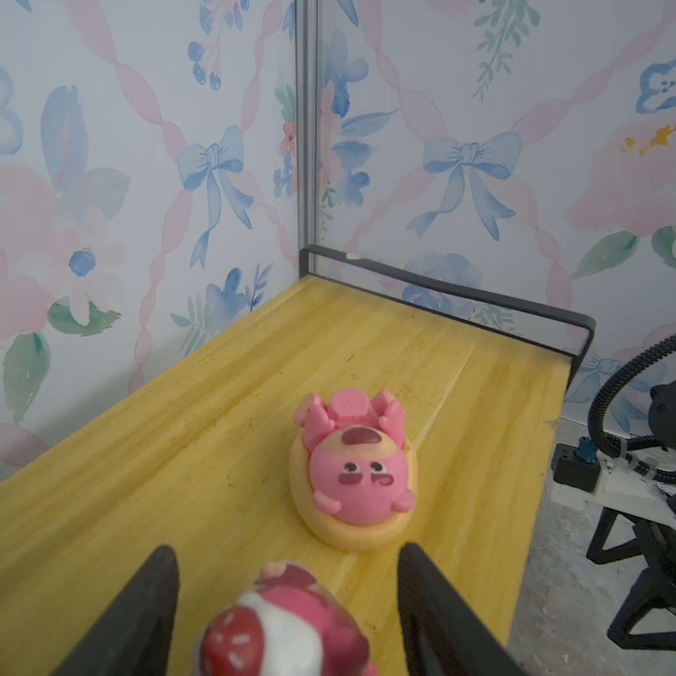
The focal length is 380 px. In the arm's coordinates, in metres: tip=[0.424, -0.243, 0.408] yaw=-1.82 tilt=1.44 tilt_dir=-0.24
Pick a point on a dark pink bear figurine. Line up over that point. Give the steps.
Dark pink bear figurine: at (285, 632)
Going straight down, the gripper lands at: (293, 650)
Offset right in the picture: about 0.001 m
Offset up in the picture: about -0.019 m, after correcting for the viewing angle (in raw pixels, the point is above the landing spot)
Picture right, in the arm's axes = (cos(yaw), sin(yaw)) = (cos(-1.82), sin(-1.82)) = (-0.247, -0.969)
Picture up, in the arm's axes = (-sin(yaw), cos(yaw)) = (0.969, -0.247)
Move = offset right * picture right + offset up * picture up = 0.001 * (-0.247, -0.969) + (-0.019) * (0.969, -0.247) = (-0.019, 0.004) m
Goal = tip + move = (0.424, -0.243) + (-0.019, 0.004) = (0.405, -0.239) m
Distance to move = sqrt((-0.019)^2 + 0.004^2) = 0.019 m
Already lined up (within 0.02 m)? 0.019 < 0.02, so yes
